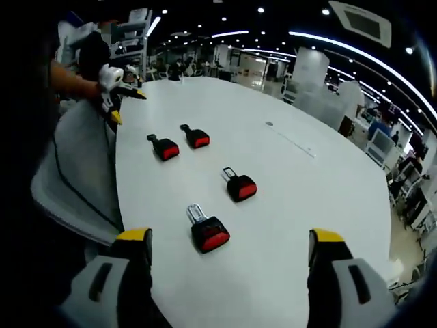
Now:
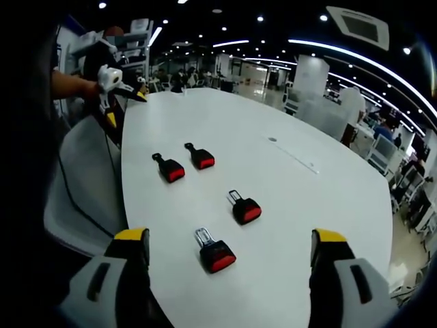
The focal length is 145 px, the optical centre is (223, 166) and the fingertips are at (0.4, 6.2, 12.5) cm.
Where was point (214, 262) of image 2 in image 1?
[207, 240]
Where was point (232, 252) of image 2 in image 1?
[226, 229]
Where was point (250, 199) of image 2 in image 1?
[246, 176]
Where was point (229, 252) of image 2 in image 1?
[222, 229]
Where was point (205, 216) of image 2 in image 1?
[198, 193]
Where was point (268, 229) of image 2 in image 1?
[265, 208]
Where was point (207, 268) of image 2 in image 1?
[199, 247]
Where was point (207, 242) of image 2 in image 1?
[199, 218]
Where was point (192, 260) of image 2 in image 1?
[183, 238]
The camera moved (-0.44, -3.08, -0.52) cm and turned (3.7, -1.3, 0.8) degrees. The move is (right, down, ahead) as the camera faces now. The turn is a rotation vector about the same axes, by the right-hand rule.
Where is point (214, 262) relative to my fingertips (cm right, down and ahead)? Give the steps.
Same point in image 1: (207, 240)
Lens distortion: too large to triangulate
Estimated depth ~ 19.0 cm
Right of the camera ~ -1.4 cm
Down from the camera ~ 14.9 cm
From the fingertips = (right, down, depth) - fingertips = (-1.4, 14.9, 19.0) - (0.4, 6.2, 12.5) = (-1.8, 8.7, 6.5) cm
Between the fingers? no
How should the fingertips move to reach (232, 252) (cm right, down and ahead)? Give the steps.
Same point in image 1: (226, 229)
Lens distortion: too large to triangulate
Estimated depth ~ 21.1 cm
Right of the camera ~ 1.4 cm
Down from the camera ~ 14.3 cm
From the fingertips = (right, down, depth) - fingertips = (1.4, 14.3, 21.1) - (0.4, 6.2, 12.5) = (1.0, 8.1, 8.6) cm
Between the fingers? no
